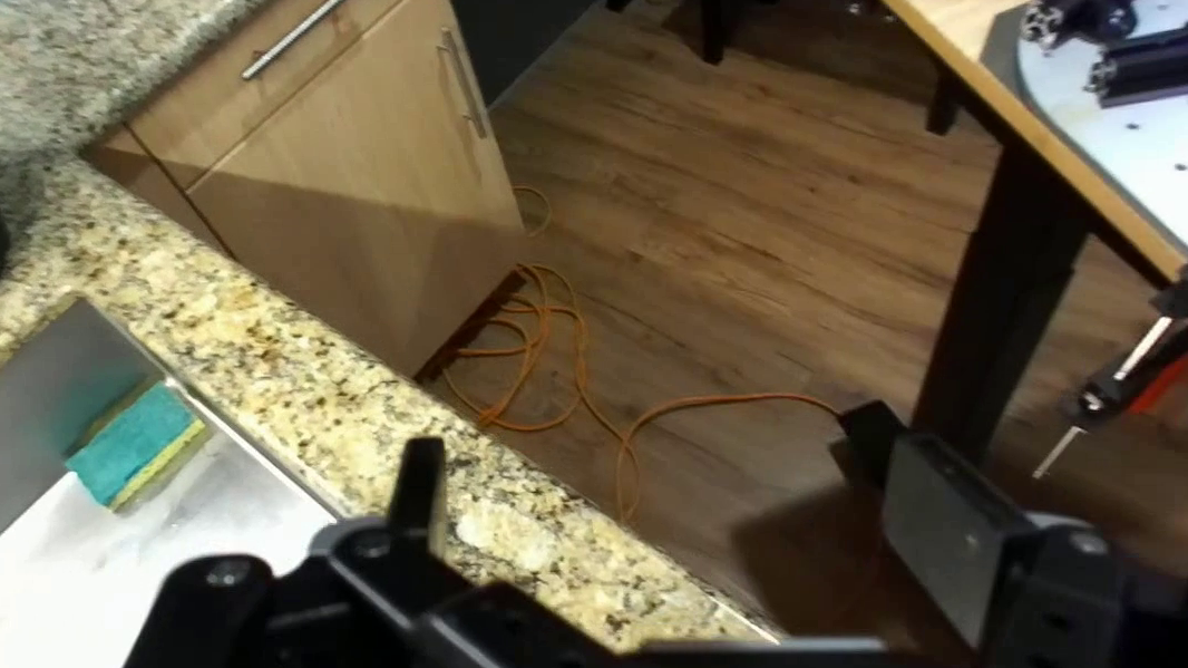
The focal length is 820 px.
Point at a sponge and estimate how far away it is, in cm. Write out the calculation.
Pixel: (145, 439)
Endpoints: (88, 490), (183, 404)
Apparent size = √((183 − 88)² + (490 − 404)²) = 128 px
Real size ≈ 11.3 cm
Distance from the camera = focal length × real size / apparent size = 820 × 11.3 / 128 = 72.4 cm
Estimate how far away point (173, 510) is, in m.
0.748
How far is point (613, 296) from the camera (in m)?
1.602
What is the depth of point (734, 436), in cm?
139.9
